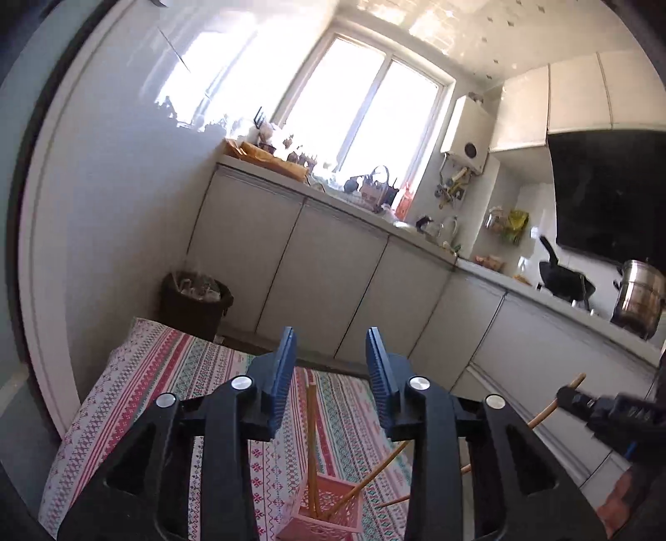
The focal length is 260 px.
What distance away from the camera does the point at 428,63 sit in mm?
1362

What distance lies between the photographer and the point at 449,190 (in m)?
1.564

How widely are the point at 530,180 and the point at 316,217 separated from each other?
150.3 cm

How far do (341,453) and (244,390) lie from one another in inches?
16.65

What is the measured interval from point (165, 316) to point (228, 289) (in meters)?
0.269

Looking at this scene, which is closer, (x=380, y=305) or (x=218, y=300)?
(x=218, y=300)

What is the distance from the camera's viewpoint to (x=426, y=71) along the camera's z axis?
4.792 feet

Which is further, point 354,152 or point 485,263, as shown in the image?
point 354,152

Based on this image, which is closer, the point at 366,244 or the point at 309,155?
the point at 366,244

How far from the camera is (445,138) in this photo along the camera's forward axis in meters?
1.499

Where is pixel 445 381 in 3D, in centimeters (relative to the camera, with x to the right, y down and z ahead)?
(48.3, 46.7, 96.3)

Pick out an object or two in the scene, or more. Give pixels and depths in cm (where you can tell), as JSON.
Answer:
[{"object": "chopstick", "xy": [311, 437]}, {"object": "striped tablecloth", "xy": [167, 375], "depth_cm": 36.4}, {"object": "pink lattice holder", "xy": [321, 516]}]

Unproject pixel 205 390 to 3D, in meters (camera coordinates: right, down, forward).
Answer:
(-0.227, 0.208, 0.381)

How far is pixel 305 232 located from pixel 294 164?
0.373m

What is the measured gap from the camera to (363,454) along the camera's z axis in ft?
1.289

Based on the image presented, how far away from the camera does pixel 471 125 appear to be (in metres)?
1.363

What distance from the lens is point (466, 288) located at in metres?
1.050

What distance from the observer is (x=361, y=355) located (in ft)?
3.970
